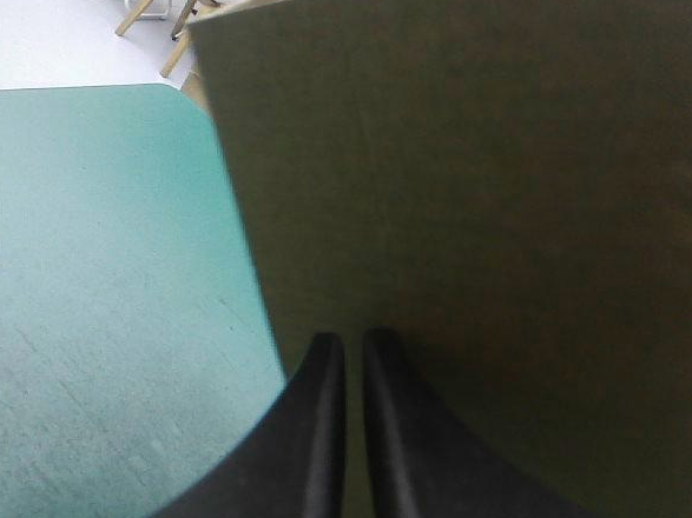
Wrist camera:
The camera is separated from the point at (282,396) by 0.092 metres.
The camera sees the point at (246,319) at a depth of 0.612 metres.
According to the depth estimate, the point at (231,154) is 0.124 metres from the camera.
